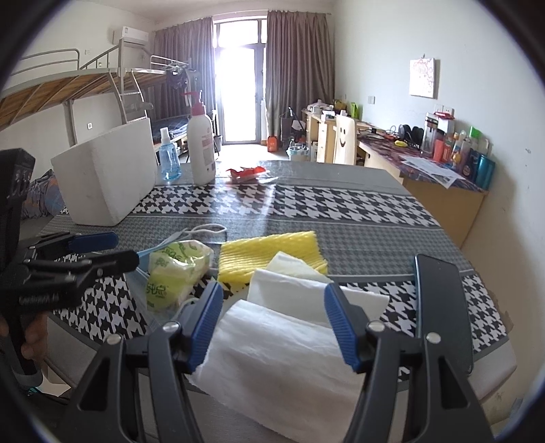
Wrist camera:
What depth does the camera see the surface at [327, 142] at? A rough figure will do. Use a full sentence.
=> The scene depth at the surface at [327, 142] is 1.6 m.
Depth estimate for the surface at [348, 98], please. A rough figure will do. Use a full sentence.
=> The z-distance from the camera to the surface at [348, 98] is 2.2 m.
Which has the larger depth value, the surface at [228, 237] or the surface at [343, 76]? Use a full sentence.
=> Ranking the surface at [228, 237] and the surface at [343, 76] by depth, the farther comes out as the surface at [343, 76].
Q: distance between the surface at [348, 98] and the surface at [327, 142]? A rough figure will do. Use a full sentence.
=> The Euclidean distance from the surface at [348, 98] to the surface at [327, 142] measures 1.3 m.
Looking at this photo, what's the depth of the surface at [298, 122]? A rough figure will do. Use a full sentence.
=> The surface at [298, 122] has a depth from the camera of 2.7 m.
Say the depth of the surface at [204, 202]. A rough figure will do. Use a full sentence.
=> The depth of the surface at [204, 202] is 0.3 m.
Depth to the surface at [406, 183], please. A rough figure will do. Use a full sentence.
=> Seen from the camera, the surface at [406, 183] lies at a depth of 0.5 m.
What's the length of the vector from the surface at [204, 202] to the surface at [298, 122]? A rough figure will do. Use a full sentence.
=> The 3D distance between the surface at [204, 202] and the surface at [298, 122] comes to 2.9 m.
